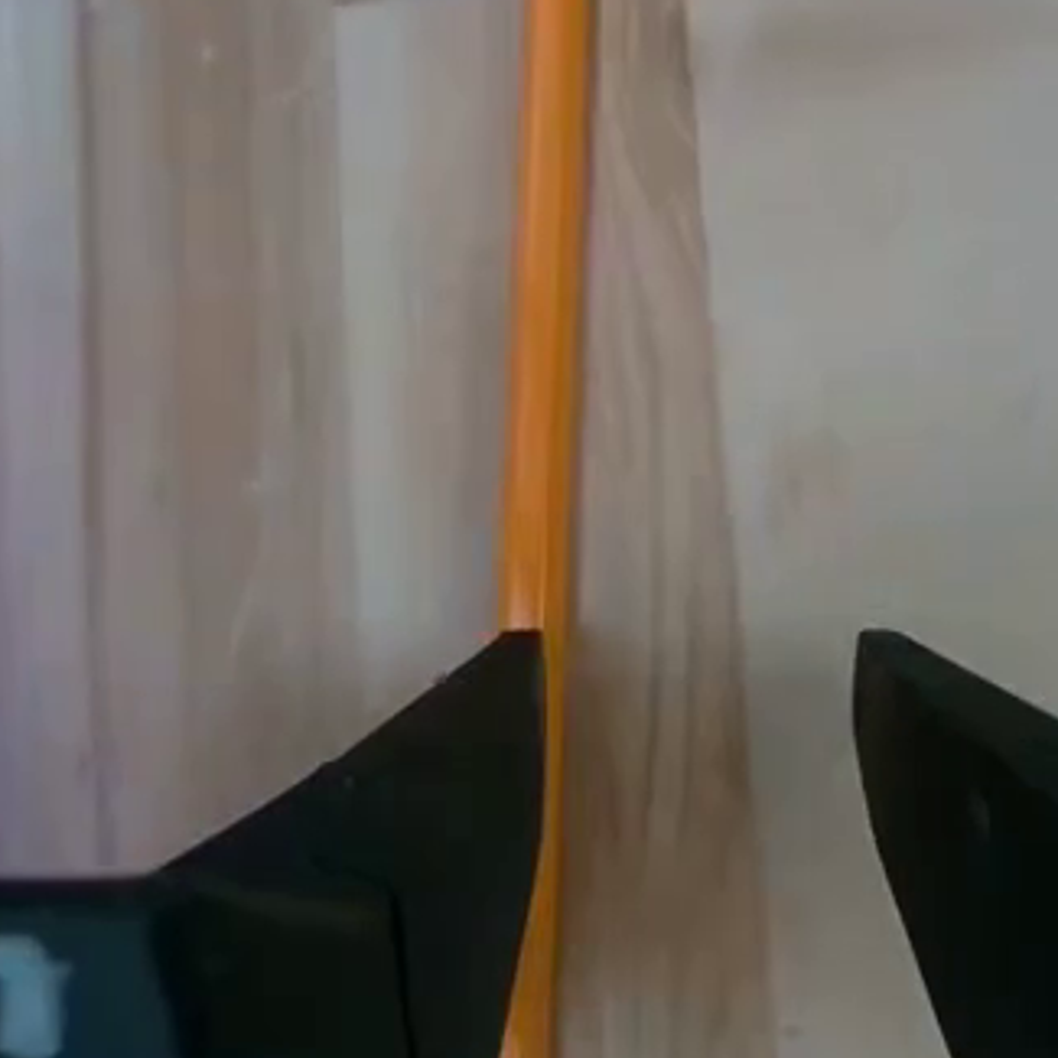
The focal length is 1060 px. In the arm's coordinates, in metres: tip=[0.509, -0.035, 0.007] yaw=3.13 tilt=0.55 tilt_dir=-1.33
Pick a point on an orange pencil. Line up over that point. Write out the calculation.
Orange pencil: pixel (542, 499)
Spot straight below the gripper: (710, 682)
Error right in the picture ≈ -0.018 m
Error up in the picture ≈ 0.021 m
Picture right, in the arm's axes = (cos(yaw), sin(yaw)) = (cos(3.13), sin(3.13)) = (-1.000, 0.012)
Picture up, in the arm's axes = (-sin(yaw), cos(yaw)) = (-0.012, -1.000)
Move = error right × picture right + error up × picture up = -0.018 × (-1.000, 0.012) + 0.021 × (-0.012, -1.000) = (0.018, -0.021) m
New position = tip + move = (0.509, -0.035) + (0.018, -0.021) = (0.527, -0.056) m
Distance to move = √(0.018² + (-0.021)²) = 0.028 m
Already lined up (within 0.02 m)? 0.028 ≥ 0.02, so no
